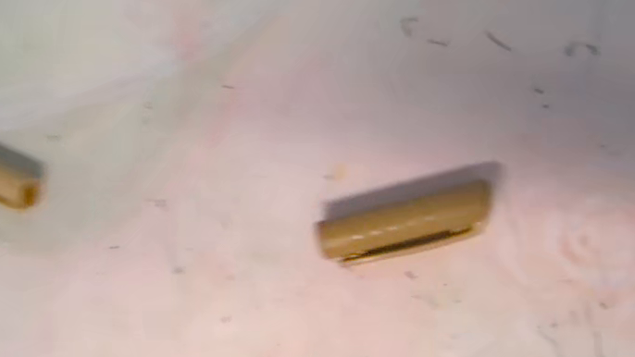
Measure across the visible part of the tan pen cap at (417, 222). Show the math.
True span ≈ 5.6 cm
Edge pixels: (321, 248), (491, 204)
Span in pixels = sqrt((491 - 321)^2 + (248 - 204)^2) = 176 px
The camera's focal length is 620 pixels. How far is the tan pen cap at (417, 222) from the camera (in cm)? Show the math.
Distance = focal length * true span / span in pixels = 620 * 5.6 / 176 = 19.7 cm
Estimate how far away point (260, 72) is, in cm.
24.3
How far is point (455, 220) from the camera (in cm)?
20.2
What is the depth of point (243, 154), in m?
0.241
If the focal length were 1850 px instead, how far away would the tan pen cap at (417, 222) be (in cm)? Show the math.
Distance = focal length * true span / span in pixels = 1850 * 5.6 / 176 = 58.9 cm
